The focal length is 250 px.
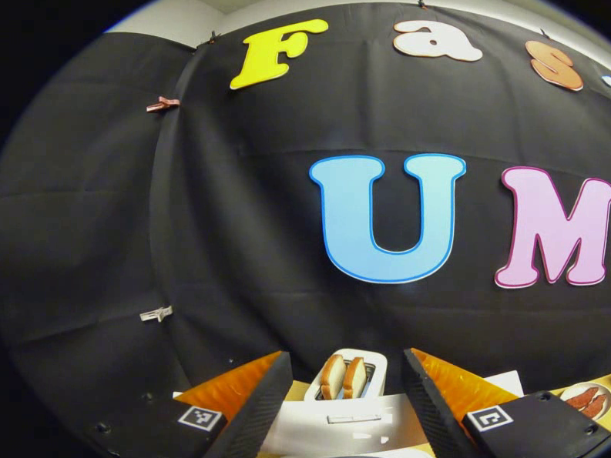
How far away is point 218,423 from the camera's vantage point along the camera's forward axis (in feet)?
0.19

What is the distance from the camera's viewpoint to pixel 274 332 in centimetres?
56.4

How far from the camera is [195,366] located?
638 mm

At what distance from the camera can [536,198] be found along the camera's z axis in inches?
12.80

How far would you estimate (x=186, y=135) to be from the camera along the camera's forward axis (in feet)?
2.08

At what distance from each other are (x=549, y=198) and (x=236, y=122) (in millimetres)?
749

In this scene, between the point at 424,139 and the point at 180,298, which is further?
the point at 180,298

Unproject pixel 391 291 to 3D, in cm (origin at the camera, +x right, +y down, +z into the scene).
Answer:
(16.9, 14.0, 45.5)

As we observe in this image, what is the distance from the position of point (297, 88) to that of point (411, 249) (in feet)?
1.61

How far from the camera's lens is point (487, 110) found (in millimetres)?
351

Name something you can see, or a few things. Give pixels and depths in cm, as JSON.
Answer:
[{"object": "toaster", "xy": [376, 372], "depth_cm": 38.6}]

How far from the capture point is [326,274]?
1.652 ft

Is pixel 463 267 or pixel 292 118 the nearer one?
pixel 463 267

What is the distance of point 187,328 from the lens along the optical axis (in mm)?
652

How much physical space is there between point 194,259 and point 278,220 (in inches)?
11.58

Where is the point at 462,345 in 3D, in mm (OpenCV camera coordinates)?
(334, 282, 396)

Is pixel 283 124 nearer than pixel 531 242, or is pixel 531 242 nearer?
pixel 531 242

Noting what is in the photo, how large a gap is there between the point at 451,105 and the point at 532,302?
509 millimetres
